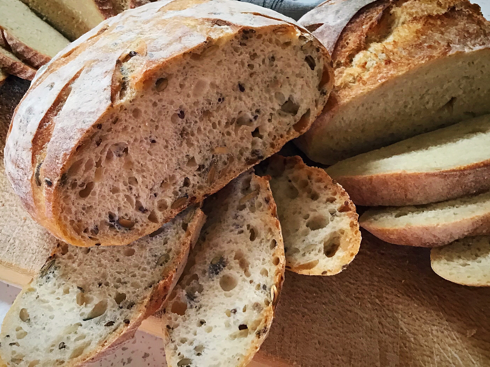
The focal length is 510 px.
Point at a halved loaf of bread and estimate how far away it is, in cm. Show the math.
Location: (161, 115)
Opposite edges: (13, 188), (312, 37)
Apparent size = √((312 - 13)² + (188 - 37)²) = 335 px
Actual size ≈ 18.0 cm
Distance from the camera = focal length · actual size / apparent size = 510 · 18.0 / 335 = 27.4 cm
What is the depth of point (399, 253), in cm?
30.7
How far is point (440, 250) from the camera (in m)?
0.288
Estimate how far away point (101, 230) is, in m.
0.275
